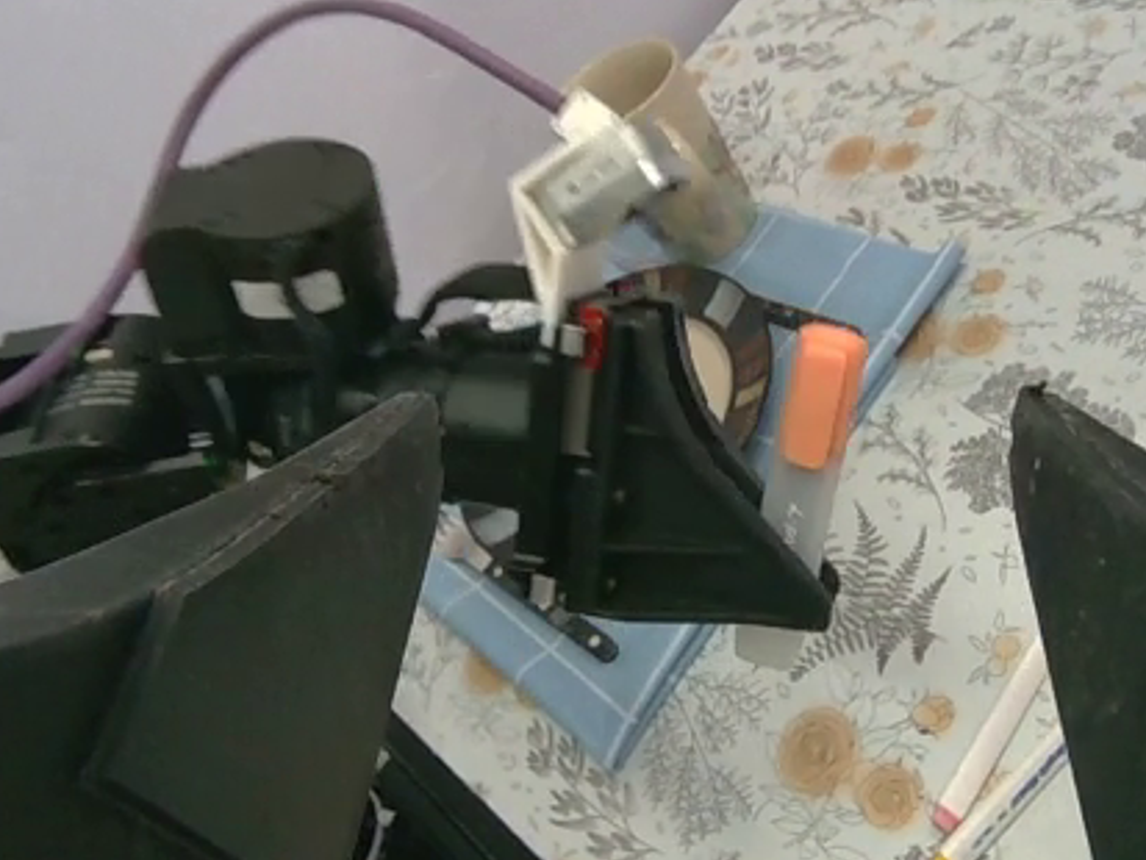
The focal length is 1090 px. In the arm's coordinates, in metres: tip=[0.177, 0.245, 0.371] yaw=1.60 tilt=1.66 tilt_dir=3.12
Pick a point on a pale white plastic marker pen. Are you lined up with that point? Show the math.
Pale white plastic marker pen: pixel (1008, 711)
Spot straight below the gripper: below the picture
Offset right in the picture ≈ -0.050 m
Offset up in the picture ≈ 0.111 m
Picture right, in the arm's axes = (cos(yaw), sin(yaw)) = (cos(1.60), sin(1.60)) = (-0.029, 1.000)
Picture up, in the arm's axes = (-sin(yaw), cos(yaw)) = (-1.000, -0.029)
Move = offset right · picture right + offset up · picture up = -0.050 · (-0.029, 1.000) + 0.111 · (-1.000, -0.029) = (-0.110, -0.053) m
Target = tip + move = (0.177, 0.245) + (-0.110, -0.053) = (0.067, 0.192) m
Distance to move = √((-0.110)² + (-0.053)²) = 0.122 m
Lined up (within 0.02 m)? 0.122 ≥ 0.02, so no
